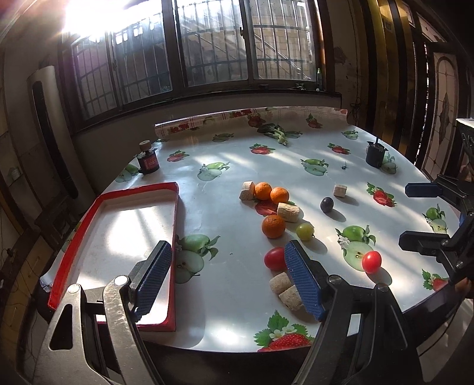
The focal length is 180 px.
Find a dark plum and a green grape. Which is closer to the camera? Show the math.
Dark plum: pixel (326, 204), depth ≈ 28.9 cm
Green grape: pixel (305, 232), depth ≈ 24.8 cm
Comparison: 24.8 < 28.9
Answer: green grape
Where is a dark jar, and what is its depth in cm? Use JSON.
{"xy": [148, 161], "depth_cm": 48.3}
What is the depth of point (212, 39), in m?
1.154
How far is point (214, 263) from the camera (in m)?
0.245
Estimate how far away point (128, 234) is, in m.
0.293
